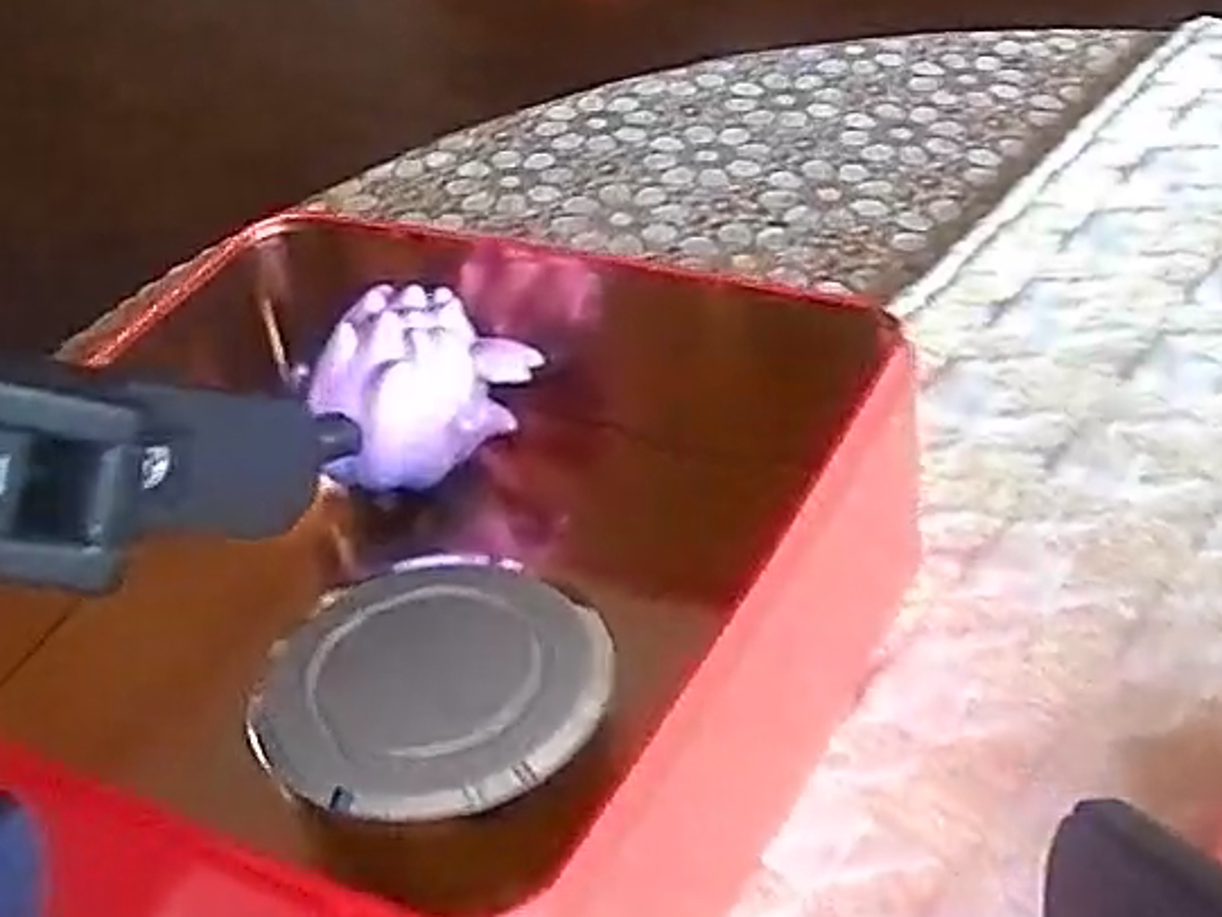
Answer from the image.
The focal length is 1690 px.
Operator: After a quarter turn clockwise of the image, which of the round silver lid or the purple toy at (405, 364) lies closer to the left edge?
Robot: The round silver lid
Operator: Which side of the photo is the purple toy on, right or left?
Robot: Left
